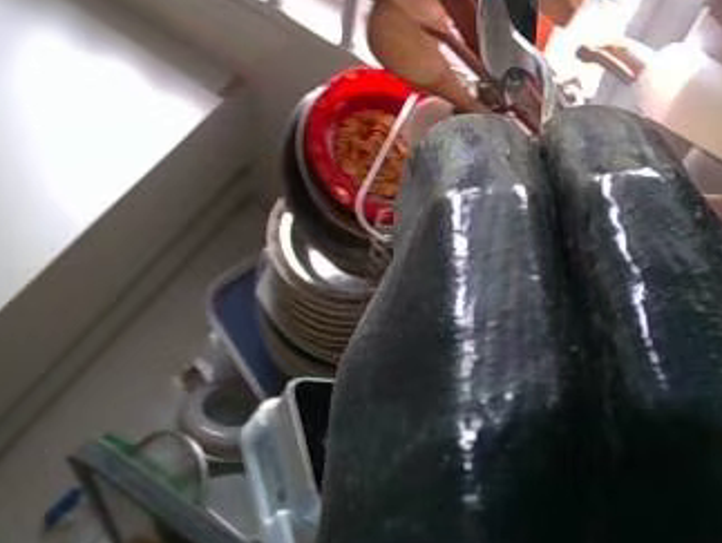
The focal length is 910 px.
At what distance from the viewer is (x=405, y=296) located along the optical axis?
0.211 ft

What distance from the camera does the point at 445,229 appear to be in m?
0.066

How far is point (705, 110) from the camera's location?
687 millimetres

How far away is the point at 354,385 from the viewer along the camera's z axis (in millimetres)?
64

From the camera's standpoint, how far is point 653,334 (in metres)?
0.059

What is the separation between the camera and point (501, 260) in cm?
6.3

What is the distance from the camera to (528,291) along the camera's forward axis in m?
0.062

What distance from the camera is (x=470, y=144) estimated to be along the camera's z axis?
2.97 inches

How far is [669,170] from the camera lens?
0.235ft
